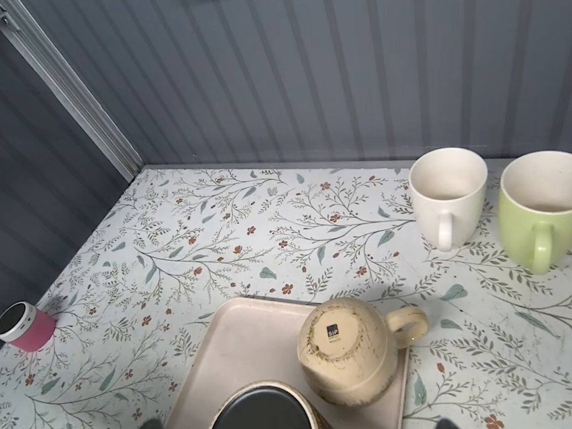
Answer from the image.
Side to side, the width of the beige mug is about 4 inches.
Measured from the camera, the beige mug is 12 inches away.
